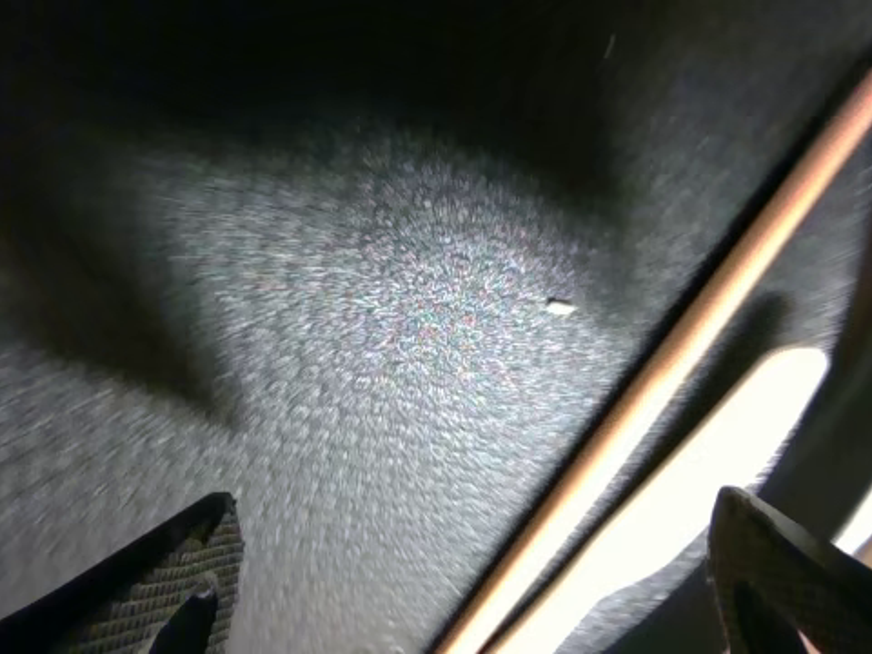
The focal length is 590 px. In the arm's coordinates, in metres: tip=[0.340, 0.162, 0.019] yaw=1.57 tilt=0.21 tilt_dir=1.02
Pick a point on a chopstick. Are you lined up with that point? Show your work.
Chopstick: pixel (647, 396)
Where the gripper would land: (447, 436)
Offset right in the image ≈ 0.040 m
Offset up in the image ≈ 0.007 m
Image right, in the arm's axes = (cos(yaw), sin(yaw)) = (cos(1.57), sin(1.57)) = (0.001, 1.000)
Image up, in the arm's axes = (-sin(yaw), cos(yaw)) = (-1.000, 0.001)
Move = offset right × image right + offset up × image up = 0.040 × (0.001, 1.000) + 0.007 × (-1.000, 0.001) = (-0.007, 0.040) m
New position = tip + move = (0.340, 0.162) + (-0.007, 0.040) = (0.333, 0.202) m
Distance to move = √((-0.007)² + 0.040²) = 0.041 m
Lined up (within 0.02 m)? 0.041 ≥ 0.02, so no
